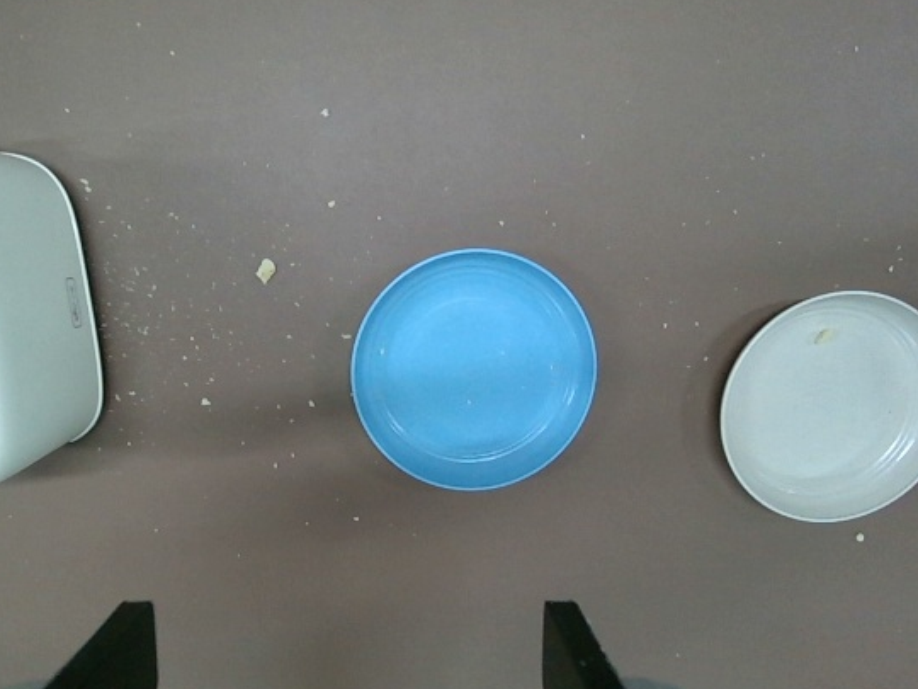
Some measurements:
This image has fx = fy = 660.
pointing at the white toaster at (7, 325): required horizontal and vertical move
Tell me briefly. Jog 232 millimetres to the left and 66 millimetres up.
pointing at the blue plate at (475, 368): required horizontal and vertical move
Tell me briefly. Jog 77 millimetres to the right and 27 millimetres up.
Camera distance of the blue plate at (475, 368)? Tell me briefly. The blue plate at (475, 368) sits about 551 millimetres away.
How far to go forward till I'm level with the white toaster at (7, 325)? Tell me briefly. About 252 millimetres, forward only.
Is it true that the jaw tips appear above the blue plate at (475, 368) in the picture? No.
